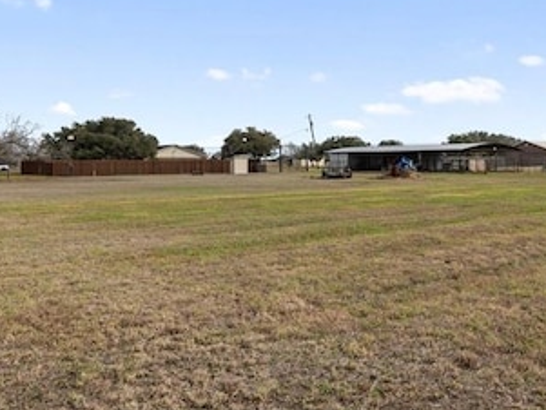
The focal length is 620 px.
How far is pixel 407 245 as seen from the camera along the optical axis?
1149 centimetres

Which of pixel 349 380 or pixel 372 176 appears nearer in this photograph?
pixel 349 380

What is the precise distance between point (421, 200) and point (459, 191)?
6582 millimetres

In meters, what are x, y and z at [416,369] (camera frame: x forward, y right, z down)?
(5.10, 1.20, 1.36)

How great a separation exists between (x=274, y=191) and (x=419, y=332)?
25.9m

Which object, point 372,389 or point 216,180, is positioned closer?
point 372,389

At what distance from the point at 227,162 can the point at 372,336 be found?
229 feet

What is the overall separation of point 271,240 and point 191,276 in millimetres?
3592

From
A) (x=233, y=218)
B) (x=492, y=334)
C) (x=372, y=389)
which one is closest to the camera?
(x=372, y=389)

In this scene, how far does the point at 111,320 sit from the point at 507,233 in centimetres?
891

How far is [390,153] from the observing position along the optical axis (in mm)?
73236

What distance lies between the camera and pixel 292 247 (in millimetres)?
11675

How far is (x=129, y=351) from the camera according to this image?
597cm

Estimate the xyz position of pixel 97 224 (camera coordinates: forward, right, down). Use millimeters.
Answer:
(16704, -4387, 455)

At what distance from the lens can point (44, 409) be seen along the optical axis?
4729 mm

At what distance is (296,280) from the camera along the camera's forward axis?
8.71 m

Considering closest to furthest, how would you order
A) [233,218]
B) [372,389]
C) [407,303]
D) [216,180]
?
1. [372,389]
2. [407,303]
3. [233,218]
4. [216,180]

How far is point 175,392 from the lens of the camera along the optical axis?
489cm

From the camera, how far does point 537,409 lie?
419 cm

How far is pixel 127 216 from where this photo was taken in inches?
726

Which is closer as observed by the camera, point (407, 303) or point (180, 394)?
point (180, 394)

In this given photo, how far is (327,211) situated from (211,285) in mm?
10502

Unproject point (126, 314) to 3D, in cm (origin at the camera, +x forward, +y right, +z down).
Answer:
(724, -158, 120)
